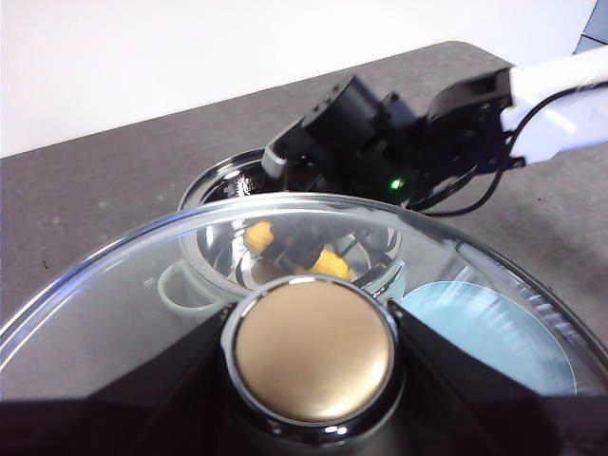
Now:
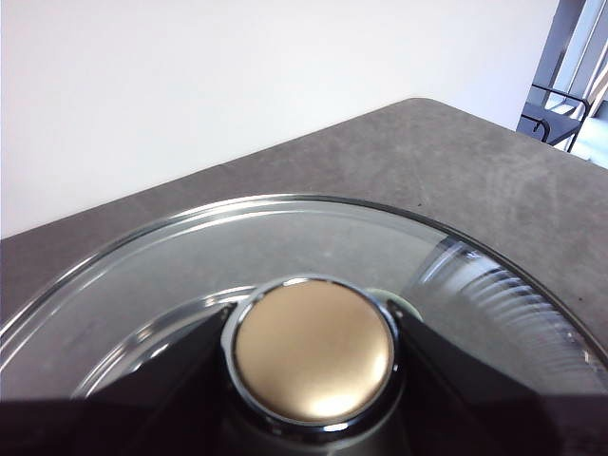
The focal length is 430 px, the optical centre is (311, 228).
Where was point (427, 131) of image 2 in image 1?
[455, 70]
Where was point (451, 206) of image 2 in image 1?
hidden
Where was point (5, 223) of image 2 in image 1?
[124, 116]
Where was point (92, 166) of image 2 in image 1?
[184, 79]
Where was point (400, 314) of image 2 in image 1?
on the gripper
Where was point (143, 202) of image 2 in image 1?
[219, 111]
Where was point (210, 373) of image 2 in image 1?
on the gripper
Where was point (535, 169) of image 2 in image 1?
hidden
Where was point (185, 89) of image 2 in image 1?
[255, 22]
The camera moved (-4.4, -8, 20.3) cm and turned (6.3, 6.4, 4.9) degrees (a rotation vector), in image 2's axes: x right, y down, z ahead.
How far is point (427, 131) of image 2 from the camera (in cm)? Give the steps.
Match in image 1: (455, 70)
Lens distortion: small
Without the rotation = (455, 70) rotated by (-6.3, -6.4, -4.9) degrees = (388, 116)
Parallax in x = 388 - 427 = -39 px
Pixels from centre = 388 - 311 = 77 px
Depth = (focal length * move right - pixels from centre * move ahead) / parallax = (430 * (-4.4) - 77 * 20.3) / (-39) = (-1892 - 1563.1) / (-39) = -3455.1 / (-39) = 88.6 cm
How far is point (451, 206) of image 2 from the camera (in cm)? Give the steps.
Match in image 1: hidden, so can't triangulate
Estimated depth ~ 67.0 cm
